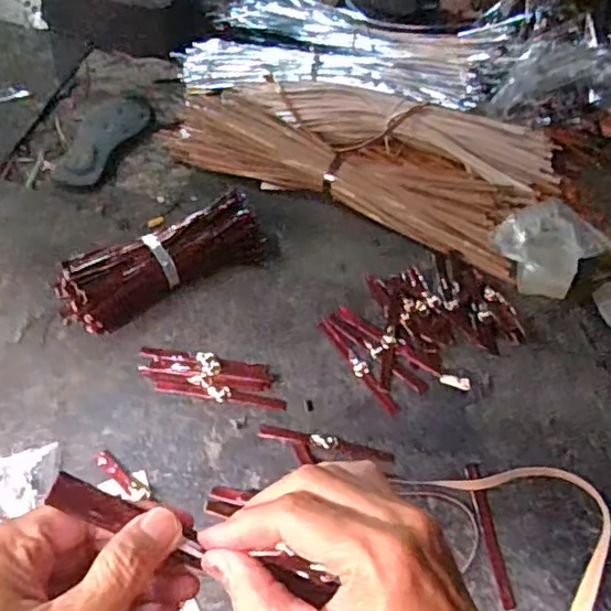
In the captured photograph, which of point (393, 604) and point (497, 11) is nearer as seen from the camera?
point (393, 604)

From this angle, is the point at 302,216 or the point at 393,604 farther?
the point at 302,216

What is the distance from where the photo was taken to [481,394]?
71.5cm

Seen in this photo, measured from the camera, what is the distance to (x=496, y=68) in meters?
1.020

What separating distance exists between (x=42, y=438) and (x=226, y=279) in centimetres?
27.5

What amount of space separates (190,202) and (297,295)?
0.243 metres

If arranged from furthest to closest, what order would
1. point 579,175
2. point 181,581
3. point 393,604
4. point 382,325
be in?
point 579,175, point 382,325, point 181,581, point 393,604

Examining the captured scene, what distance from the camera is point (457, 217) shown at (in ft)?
2.947

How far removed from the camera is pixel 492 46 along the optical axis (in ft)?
3.414

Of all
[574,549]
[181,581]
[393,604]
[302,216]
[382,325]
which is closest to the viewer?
[393,604]

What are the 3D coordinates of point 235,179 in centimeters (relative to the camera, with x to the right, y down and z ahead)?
(-10.3, -18.6, 95.2)

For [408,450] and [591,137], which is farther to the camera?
[591,137]

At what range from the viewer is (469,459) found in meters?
0.670

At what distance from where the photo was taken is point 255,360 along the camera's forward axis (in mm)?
735

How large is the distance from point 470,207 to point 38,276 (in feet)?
1.905

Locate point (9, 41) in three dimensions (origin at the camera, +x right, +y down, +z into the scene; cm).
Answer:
(-53.6, -47.8, 117.2)

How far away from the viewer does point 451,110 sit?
907 mm

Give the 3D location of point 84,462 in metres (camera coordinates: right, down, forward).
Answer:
(-0.228, 0.162, 0.666)

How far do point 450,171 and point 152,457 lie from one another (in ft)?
1.892

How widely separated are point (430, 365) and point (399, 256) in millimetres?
181

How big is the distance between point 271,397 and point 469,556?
255 millimetres

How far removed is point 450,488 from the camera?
65.5 centimetres

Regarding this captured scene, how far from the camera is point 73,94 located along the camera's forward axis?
1060 millimetres
